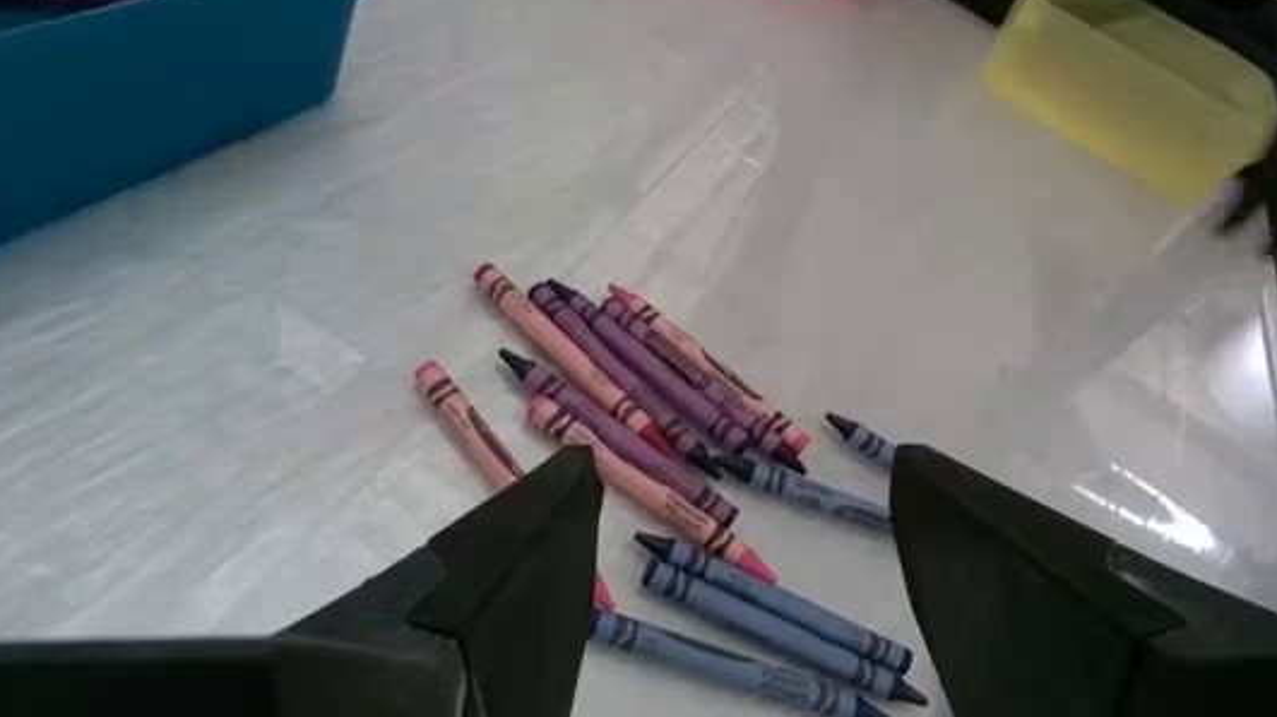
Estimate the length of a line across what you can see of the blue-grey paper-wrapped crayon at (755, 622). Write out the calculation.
True size ~ 9.1 cm
Edge pixels: (646, 570), (923, 702)
Size in pixels = sqrt((923 - 646)**2 + (702 - 570)**2) = 307 px
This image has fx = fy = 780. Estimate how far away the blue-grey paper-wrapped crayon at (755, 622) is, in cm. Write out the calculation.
Distance from the camera = focal length * true size / size in pixels = 780 * 9.1 / 307 = 23.1 cm
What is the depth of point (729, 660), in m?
0.210
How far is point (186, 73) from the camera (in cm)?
23.0
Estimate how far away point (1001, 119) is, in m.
0.523
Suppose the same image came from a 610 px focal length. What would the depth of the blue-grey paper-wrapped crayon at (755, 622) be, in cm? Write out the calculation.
Distance from the camera = focal length * true size / size in pixels = 610 * 9.1 / 307 = 18.1 cm
